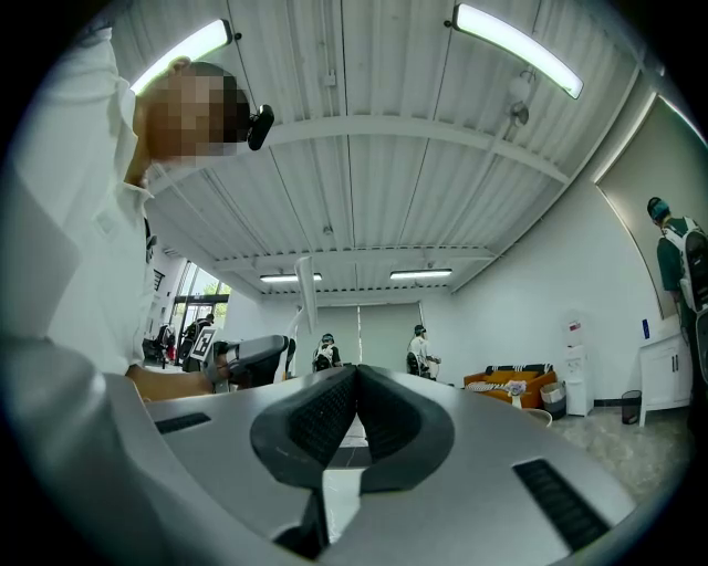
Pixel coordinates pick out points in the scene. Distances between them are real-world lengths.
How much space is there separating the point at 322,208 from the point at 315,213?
0.439 ft

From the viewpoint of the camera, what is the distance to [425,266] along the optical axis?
3560 mm

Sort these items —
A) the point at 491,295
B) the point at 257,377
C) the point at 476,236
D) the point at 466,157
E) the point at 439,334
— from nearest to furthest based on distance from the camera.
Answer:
the point at 257,377 → the point at 466,157 → the point at 476,236 → the point at 491,295 → the point at 439,334

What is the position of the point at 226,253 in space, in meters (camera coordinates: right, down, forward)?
(-2.540, -0.552, 2.736)

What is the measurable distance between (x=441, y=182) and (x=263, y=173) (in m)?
2.01

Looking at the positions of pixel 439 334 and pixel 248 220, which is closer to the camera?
pixel 248 220

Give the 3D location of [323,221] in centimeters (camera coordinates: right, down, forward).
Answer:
(-46.2, -85.0, 223.5)

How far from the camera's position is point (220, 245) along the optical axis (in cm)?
251.6

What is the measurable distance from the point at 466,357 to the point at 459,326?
35.48 inches

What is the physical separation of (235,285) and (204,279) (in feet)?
12.11

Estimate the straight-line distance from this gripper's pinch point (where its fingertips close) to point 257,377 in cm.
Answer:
22.3

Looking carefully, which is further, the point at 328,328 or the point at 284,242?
the point at 328,328

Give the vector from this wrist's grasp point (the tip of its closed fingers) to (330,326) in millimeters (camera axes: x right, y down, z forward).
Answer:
(-731, 1209, 4448)

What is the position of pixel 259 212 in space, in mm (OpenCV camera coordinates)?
(-1320, -943, 1980)

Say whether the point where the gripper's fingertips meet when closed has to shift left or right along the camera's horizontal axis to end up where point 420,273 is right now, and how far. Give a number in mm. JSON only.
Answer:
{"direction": "right", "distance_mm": 1168}

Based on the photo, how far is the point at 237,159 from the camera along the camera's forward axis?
1.26 m

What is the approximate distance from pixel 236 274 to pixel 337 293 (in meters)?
2.73

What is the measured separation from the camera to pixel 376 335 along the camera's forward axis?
4.49 m

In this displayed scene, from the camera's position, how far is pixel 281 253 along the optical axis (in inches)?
113.66

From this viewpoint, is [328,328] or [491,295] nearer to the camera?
[491,295]

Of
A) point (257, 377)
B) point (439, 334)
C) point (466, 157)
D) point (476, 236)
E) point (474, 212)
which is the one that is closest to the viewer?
point (257, 377)

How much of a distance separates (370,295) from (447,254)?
97.51 inches

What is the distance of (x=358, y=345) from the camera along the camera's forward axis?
439.3 centimetres

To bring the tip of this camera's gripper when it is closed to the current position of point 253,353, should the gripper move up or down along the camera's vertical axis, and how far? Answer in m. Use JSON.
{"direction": "down", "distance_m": 0.055}

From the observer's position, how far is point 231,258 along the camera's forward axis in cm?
288.4

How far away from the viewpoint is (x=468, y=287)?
394.4cm

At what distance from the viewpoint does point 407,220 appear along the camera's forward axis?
2249 mm
